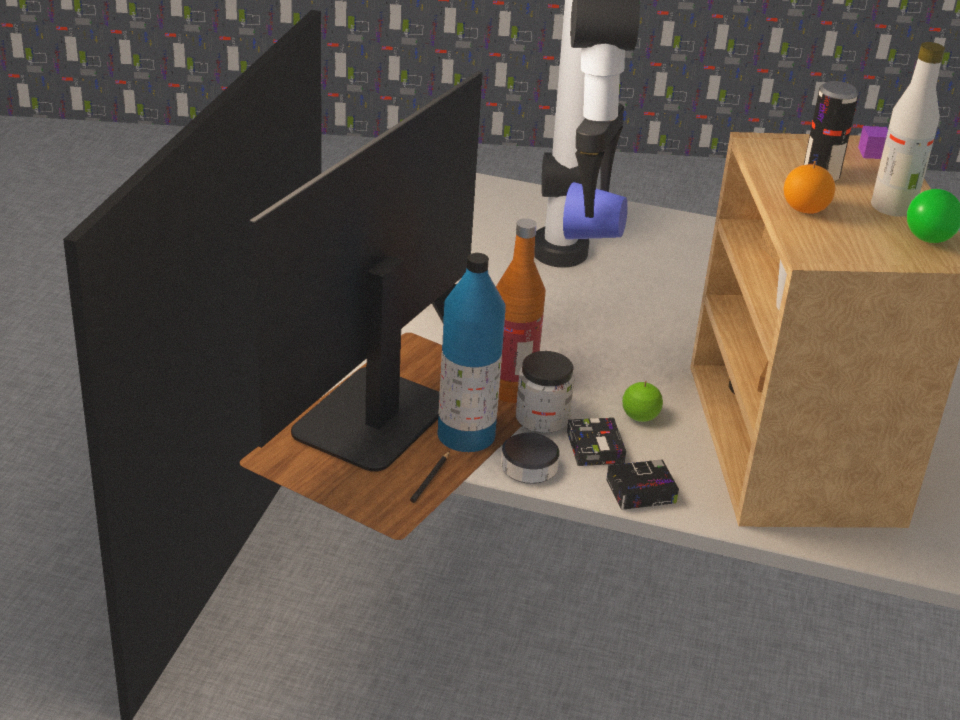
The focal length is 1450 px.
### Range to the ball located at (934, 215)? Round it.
186 cm

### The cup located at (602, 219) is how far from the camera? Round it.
212 cm

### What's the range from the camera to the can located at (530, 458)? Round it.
211 cm

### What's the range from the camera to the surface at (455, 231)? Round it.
226 cm

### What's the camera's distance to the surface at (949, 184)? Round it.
461 cm

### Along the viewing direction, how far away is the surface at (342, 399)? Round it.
225 cm

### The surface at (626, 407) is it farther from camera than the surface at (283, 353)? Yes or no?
Yes

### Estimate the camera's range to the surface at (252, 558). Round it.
301 cm

